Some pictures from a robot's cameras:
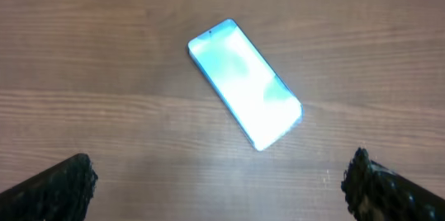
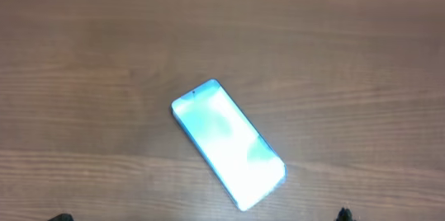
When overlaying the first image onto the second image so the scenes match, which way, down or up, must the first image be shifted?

down

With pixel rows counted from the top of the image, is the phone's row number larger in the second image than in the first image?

yes

